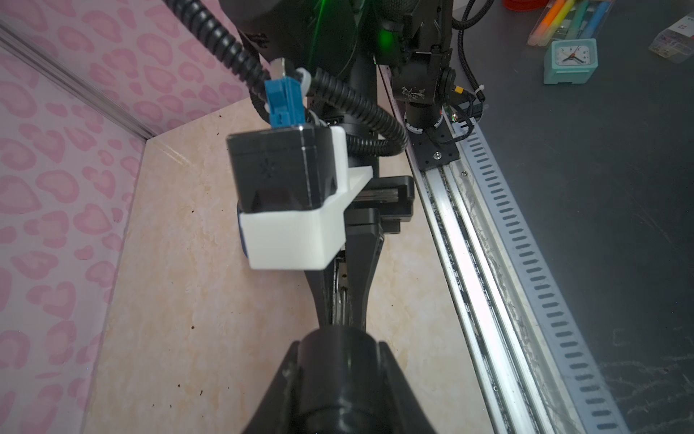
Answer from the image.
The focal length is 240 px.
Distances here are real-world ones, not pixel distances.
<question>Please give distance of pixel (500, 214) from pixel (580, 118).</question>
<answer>200 mm</answer>
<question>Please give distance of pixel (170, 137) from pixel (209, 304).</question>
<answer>503 mm</answer>
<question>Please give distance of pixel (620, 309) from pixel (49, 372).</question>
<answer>930 mm</answer>
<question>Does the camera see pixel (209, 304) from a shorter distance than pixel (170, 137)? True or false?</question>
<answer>True</answer>
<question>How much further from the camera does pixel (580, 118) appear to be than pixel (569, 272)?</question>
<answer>63 mm</answer>
